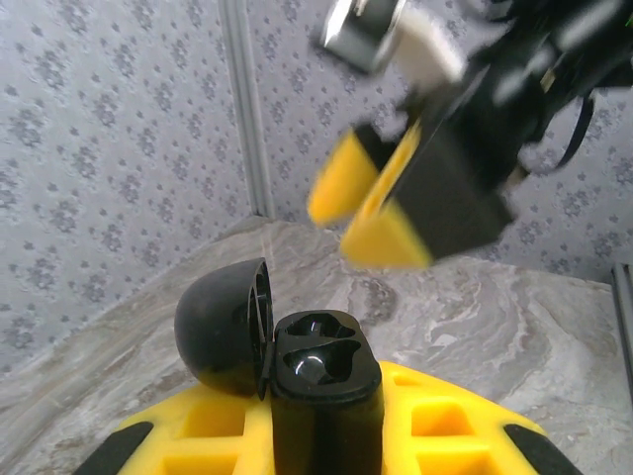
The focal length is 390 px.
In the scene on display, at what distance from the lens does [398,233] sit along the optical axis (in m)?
0.161

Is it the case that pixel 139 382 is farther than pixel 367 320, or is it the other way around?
pixel 367 320

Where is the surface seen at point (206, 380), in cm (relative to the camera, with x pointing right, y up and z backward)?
(-2.0, -2.4, -6.6)

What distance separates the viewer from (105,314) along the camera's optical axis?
623 millimetres

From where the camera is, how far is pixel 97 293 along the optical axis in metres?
0.637

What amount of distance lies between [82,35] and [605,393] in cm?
82.0

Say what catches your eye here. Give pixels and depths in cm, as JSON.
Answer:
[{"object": "black charging case", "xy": [321, 391], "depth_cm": 6.3}]

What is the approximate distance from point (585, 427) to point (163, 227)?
2.293 feet

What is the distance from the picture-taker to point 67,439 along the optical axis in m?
0.429

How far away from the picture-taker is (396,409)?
2.64 inches

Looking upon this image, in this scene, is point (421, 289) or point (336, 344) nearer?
point (336, 344)

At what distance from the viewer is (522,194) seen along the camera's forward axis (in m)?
0.676

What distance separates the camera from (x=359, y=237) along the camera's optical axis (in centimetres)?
17.1

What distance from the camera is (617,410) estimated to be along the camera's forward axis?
0.415 metres

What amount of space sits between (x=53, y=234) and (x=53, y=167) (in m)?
0.096

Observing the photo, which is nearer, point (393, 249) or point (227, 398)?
point (227, 398)

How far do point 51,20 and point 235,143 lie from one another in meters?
0.403

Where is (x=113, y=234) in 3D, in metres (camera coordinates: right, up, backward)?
(-0.348, 0.007, -0.645)
